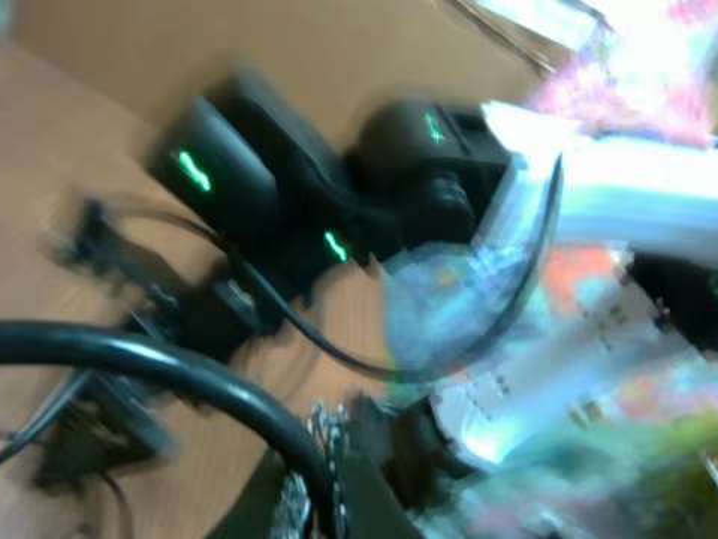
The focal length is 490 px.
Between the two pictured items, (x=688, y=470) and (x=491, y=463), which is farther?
(x=688, y=470)

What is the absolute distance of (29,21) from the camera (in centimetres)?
78.5

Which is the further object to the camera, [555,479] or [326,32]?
[555,479]

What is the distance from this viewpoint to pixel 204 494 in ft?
1.457

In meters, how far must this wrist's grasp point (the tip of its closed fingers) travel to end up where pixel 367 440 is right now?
0.512

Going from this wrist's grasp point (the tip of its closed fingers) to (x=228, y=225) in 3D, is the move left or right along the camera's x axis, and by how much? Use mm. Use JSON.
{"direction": "left", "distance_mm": 59}

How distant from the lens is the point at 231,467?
1.573 ft

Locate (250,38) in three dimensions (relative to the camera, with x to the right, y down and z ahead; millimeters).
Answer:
(-180, -381, 789)

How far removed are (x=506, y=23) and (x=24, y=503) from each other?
850 mm

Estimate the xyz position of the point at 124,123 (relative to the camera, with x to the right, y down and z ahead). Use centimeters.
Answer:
(-40.7, -25.3, 81.4)

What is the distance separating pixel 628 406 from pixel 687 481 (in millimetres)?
340

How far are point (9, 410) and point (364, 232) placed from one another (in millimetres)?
364

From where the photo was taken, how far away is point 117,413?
0.719ft

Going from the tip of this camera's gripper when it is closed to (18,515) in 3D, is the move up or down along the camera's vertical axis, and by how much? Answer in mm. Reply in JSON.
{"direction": "down", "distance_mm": 153}

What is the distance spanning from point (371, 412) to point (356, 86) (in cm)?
53.3

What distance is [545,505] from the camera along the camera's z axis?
4.792 feet

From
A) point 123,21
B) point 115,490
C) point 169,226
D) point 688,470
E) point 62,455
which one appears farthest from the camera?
point 688,470

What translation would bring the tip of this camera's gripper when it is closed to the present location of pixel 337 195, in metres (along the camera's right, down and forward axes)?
(-0.003, -0.070, 0.143)

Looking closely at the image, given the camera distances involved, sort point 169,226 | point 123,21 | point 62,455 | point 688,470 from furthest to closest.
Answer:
point 688,470, point 123,21, point 169,226, point 62,455

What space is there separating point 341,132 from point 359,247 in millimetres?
662

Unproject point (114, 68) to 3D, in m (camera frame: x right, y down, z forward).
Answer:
(-0.430, -0.354, 0.821)

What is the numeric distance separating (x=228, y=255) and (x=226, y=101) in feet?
0.280

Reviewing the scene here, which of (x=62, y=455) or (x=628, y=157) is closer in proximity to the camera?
(x=62, y=455)

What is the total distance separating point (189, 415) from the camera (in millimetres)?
493

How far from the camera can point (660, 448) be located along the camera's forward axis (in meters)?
1.293

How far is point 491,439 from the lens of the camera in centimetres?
41.2

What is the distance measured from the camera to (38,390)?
419 millimetres
